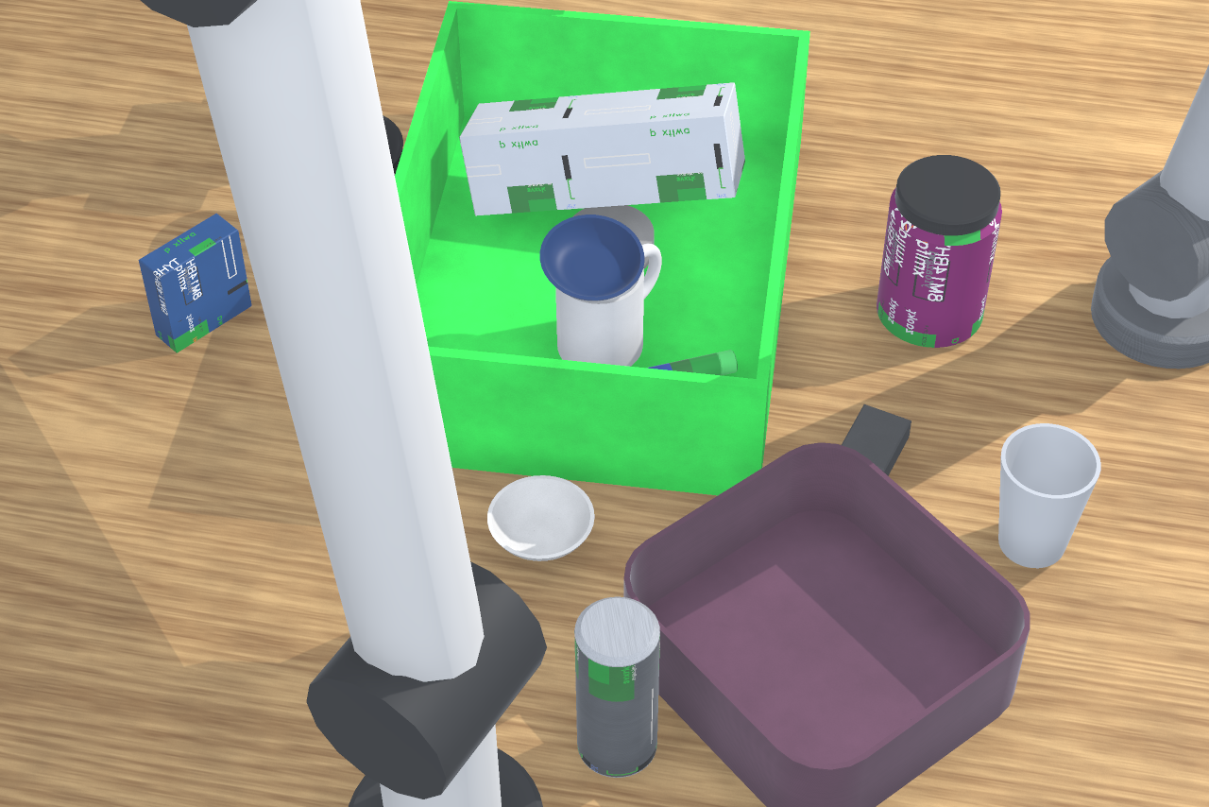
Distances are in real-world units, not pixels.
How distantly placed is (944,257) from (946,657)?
30.8cm

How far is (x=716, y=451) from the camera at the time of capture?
1519 mm

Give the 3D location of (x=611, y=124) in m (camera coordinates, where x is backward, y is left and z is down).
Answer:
(-1.665, -0.006, -0.219)

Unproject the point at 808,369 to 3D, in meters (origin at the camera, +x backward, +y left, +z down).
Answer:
(-1.640, -0.158, -0.027)

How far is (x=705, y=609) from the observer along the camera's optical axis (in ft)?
4.86

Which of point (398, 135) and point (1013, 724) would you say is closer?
point (1013, 724)

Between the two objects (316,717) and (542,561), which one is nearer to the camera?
(316,717)

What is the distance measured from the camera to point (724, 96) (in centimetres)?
167.8

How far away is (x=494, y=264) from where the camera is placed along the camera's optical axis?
1716 mm

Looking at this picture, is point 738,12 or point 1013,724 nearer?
point 1013,724

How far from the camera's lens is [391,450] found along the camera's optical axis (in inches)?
40.88

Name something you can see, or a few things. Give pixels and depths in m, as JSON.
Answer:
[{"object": "jar", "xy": [939, 250], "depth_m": 1.571}, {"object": "block", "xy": [878, 437], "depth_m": 1.565}]

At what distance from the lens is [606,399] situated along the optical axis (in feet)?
4.90

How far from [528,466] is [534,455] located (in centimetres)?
1.3

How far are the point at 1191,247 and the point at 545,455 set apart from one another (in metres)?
0.49

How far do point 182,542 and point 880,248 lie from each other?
61.0 cm

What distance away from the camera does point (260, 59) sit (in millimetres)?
869

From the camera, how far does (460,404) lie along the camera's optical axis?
152.1 cm
